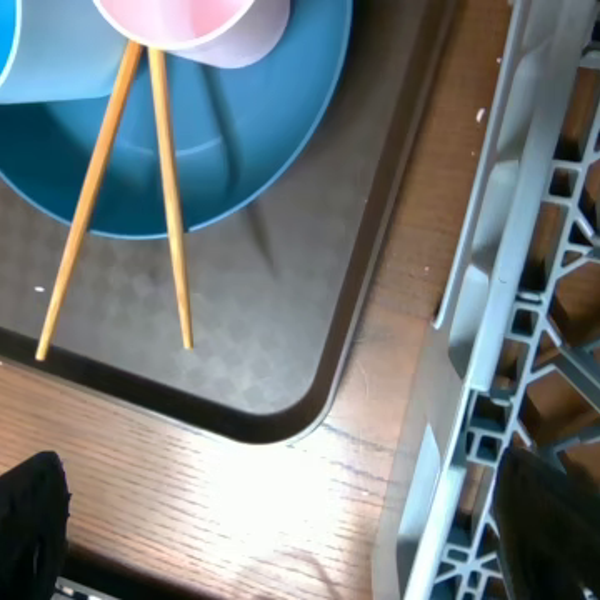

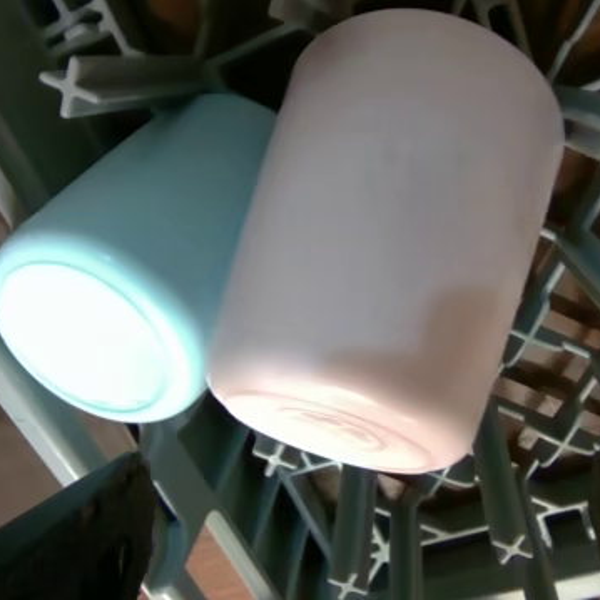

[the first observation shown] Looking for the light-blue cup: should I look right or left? left
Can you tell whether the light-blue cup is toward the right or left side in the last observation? left
